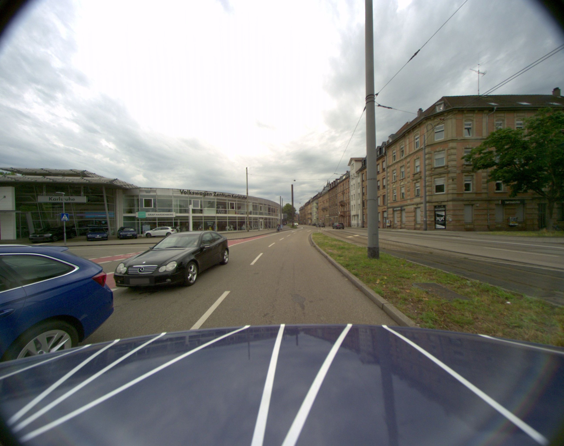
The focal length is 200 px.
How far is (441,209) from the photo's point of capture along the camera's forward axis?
85.2 ft

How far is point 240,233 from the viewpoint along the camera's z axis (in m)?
33.2

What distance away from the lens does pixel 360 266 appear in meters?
7.04

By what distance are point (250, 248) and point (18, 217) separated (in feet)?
100.0

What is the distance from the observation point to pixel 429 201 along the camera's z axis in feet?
87.6

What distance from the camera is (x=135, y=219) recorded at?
97.7 ft

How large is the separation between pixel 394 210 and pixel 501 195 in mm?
12667

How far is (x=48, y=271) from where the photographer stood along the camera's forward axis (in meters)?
2.23

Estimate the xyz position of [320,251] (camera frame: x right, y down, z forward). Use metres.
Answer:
(2.00, 1.38, 10.54)

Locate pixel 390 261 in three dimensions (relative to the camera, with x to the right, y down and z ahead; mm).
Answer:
(4032, 1383, 7470)

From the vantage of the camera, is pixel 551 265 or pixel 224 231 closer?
pixel 551 265

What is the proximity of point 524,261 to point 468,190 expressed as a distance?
85.9 feet

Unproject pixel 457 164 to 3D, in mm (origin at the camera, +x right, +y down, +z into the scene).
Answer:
(22075, -7672, 25057)

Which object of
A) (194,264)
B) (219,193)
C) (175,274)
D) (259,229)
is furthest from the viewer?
(259,229)

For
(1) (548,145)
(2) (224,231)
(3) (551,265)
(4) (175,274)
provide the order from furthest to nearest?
1. (2) (224,231)
2. (1) (548,145)
3. (3) (551,265)
4. (4) (175,274)

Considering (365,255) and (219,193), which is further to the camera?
(219,193)

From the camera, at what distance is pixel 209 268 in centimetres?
683

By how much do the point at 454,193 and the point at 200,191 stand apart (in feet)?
118

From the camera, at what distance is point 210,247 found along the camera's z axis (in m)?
7.69

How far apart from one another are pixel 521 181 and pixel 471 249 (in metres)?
14.3

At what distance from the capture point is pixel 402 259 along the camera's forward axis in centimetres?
863

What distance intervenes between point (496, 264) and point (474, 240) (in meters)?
11.5

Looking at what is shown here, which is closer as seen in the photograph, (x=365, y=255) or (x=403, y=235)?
(x=365, y=255)
